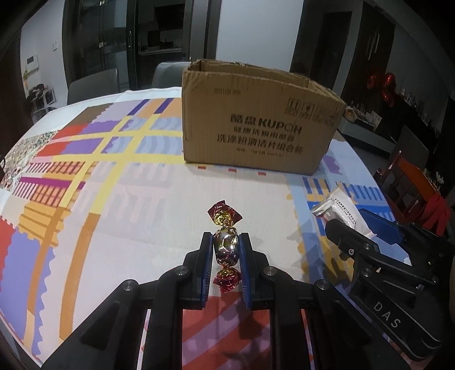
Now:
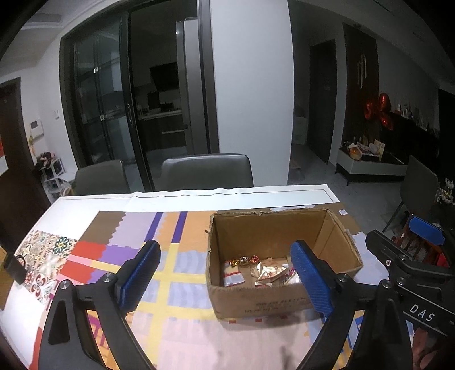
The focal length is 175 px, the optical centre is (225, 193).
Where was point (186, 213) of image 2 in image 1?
[173, 99]
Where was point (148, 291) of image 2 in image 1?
[118, 145]
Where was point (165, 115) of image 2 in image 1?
[164, 52]
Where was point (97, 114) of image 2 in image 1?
[96, 41]
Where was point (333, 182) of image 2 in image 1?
hidden
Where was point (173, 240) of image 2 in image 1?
[155, 112]
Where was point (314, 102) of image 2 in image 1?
[318, 63]
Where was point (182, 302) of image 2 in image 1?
[151, 149]
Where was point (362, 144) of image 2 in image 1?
[359, 110]
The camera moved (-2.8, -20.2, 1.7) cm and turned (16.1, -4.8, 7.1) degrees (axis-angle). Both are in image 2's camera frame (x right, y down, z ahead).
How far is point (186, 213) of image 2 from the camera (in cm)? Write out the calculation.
Match in image 1: (173, 99)
Lens distortion: too large to triangulate
Depth by eye ≈ 55.4 cm
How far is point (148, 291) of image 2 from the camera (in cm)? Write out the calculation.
Match in image 1: (118, 145)
Lens distortion: too large to triangulate
Depth by eye ≈ 32.0 cm
